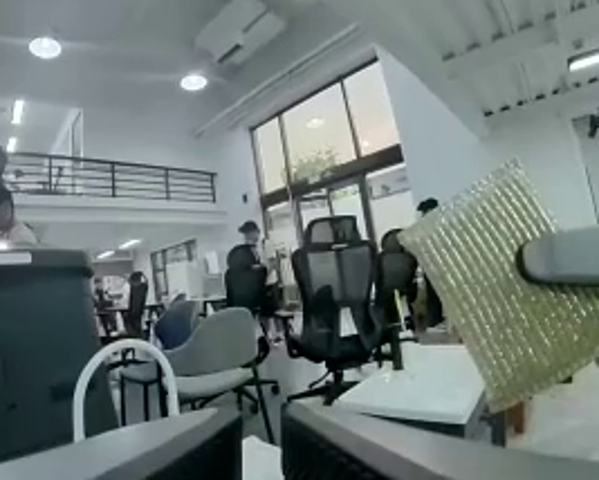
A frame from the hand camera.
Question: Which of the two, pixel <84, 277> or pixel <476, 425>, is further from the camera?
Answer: pixel <476, 425>

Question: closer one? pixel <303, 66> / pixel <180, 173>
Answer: pixel <303, 66>

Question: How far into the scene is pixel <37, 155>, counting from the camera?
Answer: 5.00m

